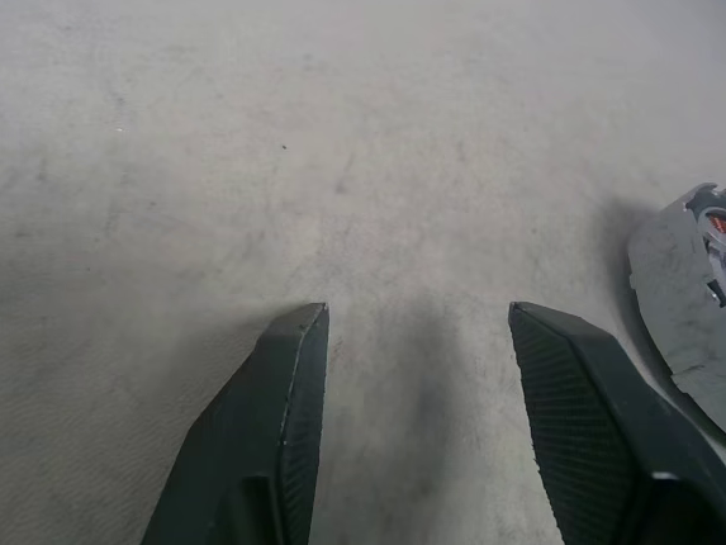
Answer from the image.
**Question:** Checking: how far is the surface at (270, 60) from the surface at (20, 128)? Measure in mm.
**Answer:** 70 mm

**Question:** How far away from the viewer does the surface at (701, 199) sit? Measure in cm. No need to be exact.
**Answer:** 16 cm

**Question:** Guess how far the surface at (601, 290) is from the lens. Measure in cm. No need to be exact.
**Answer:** 16 cm

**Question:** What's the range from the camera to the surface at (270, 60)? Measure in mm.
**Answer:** 148 mm

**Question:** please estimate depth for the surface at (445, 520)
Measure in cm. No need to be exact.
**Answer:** 9 cm

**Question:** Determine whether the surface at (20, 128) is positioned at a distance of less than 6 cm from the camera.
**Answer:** no

